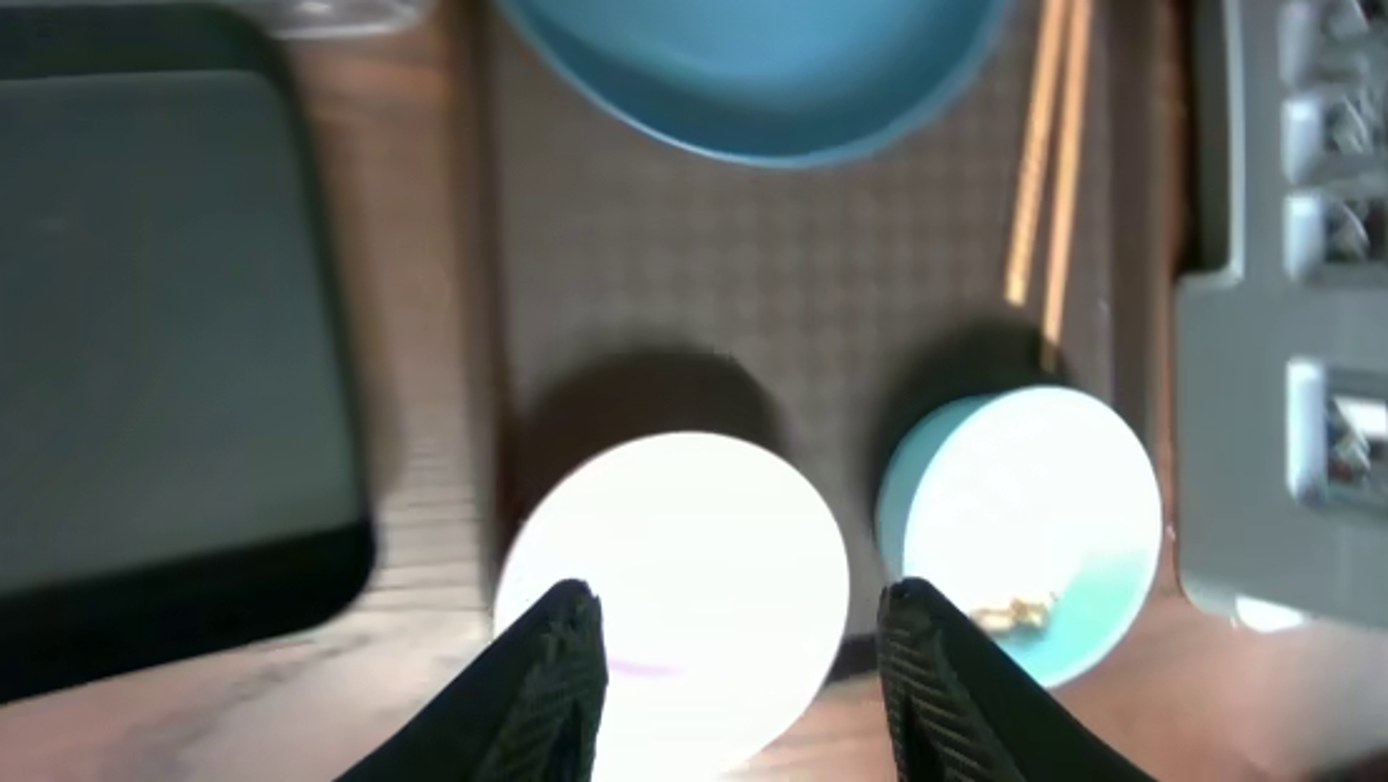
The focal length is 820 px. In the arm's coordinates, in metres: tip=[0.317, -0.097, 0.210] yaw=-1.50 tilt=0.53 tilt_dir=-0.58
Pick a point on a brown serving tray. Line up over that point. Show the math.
Brown serving tray: pixel (760, 304)
Spot straight below the gripper: (534, 400)
Gap right in the picture ≈ 0.088 m
Gap up in the picture ≈ 0.036 m
Picture right, in the arm's axes = (cos(yaw), sin(yaw)) = (cos(-1.50), sin(-1.50)) = (0.071, -0.997)
Picture up, in the arm's axes = (-sin(yaw), cos(yaw)) = (0.997, 0.071)
Move = gap right × picture right + gap up × picture up = 0.088 × (0.071, -0.997) + 0.036 × (0.997, 0.071) = (0.042, -0.085) m
New position = tip + move = (0.317, -0.097) + (0.042, -0.085) = (0.359, -0.182) m
Distance to move = √(0.042² + (-0.085)²) = 0.095 m
Lined up to begin with (within 0.02 m)? 0.095 ≥ 0.02, so no
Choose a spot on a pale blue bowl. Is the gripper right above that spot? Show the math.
Pale blue bowl: pixel (765, 13)
Spot straight below the gripper: (534, 400)
Gap right in the picture ≈ 0.087 m
Gap up in the picture ≈ 0.149 m
Picture right, in the arm's axes = (cos(yaw), sin(yaw)) = (cos(-1.50), sin(-1.50)) = (0.071, -0.997)
Picture up, in the arm's axes = (-sin(yaw), cos(yaw)) = (0.997, 0.071)
Move = gap right × picture right + gap up × picture up = 0.087 × (0.071, -0.997) + 0.149 × (0.997, 0.071) = (0.155, -0.076) m
New position = tip + move = (0.317, -0.097) + (0.155, -0.076) = (0.472, -0.173) m
Distance to move = √(0.155² + (-0.076)²) = 0.173 m
Lined up (within 0.02 m)? 0.173 ≥ 0.02, so no
